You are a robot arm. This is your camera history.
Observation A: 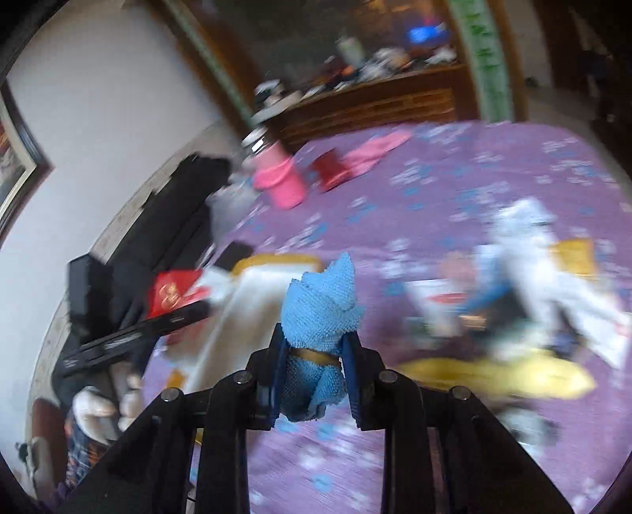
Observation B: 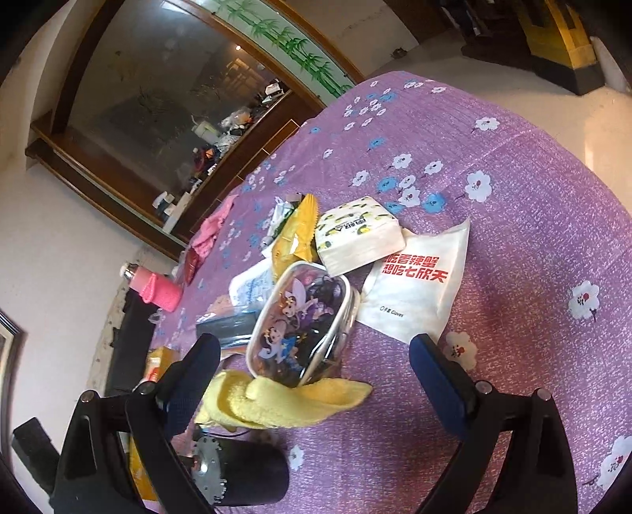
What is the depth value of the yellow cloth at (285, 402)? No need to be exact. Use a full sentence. From where the picture was taken, the yellow cloth at (285, 402) is about 121 mm away.
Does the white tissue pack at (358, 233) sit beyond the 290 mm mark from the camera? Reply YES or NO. NO
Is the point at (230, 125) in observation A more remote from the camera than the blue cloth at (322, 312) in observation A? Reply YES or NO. YES
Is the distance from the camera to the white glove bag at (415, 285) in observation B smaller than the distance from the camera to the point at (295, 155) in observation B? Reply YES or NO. YES
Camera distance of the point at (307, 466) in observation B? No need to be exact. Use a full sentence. The camera sees the point at (307, 466) in observation B at a depth of 122 mm.
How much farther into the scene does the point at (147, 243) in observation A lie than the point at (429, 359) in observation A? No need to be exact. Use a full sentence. The difference in camera distance, the point at (147, 243) in observation A minus the point at (429, 359) in observation A, is 849 mm.
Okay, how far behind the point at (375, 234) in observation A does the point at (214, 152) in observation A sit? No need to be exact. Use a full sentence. Along the optical axis, the point at (214, 152) in observation A is offset behind the point at (375, 234) in observation A by 1209 mm.
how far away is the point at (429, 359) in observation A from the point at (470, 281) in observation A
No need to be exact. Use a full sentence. The point at (429, 359) in observation A lies at a distance from the point at (470, 281) in observation A of about 97 mm.
